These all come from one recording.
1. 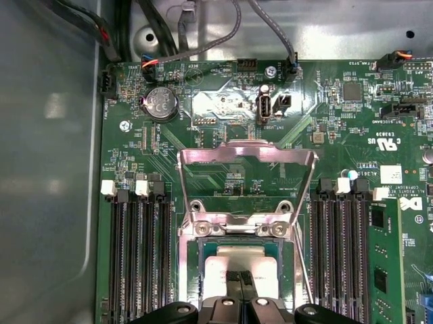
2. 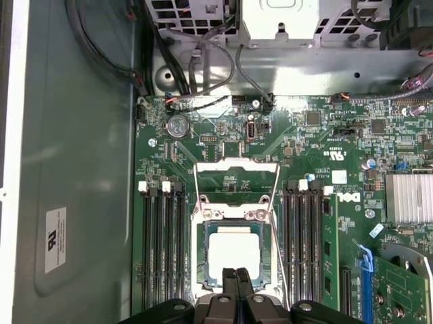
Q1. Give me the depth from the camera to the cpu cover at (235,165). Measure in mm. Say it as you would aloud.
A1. two hundred thirty-eight millimetres

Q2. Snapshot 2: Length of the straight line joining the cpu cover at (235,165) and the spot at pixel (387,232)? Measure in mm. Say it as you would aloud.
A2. one hundred forty-six millimetres

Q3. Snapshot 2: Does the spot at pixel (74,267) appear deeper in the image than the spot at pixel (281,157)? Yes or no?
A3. no

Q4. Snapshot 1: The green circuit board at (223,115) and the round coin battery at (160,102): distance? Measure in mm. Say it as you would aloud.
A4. forty-one millimetres

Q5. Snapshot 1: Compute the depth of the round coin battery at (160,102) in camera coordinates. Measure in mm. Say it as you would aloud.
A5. one hundred sixty-eight millimetres

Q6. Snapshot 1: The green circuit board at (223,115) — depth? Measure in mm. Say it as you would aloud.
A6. one hundred seventy-three millimetres

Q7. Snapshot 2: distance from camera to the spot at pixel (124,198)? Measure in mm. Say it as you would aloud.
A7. two hundred twenty-eight millimetres

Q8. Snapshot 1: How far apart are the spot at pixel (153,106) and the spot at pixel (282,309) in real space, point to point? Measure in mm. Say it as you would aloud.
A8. one hundred thirty-one millimetres

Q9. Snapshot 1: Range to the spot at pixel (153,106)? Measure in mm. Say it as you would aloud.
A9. one hundred sixty-nine millimetres

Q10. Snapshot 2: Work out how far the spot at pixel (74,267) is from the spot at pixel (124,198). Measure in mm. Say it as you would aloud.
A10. eighty-two millimetres

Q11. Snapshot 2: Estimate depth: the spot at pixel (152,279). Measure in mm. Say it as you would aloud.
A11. two hundred thirty-four millimetres

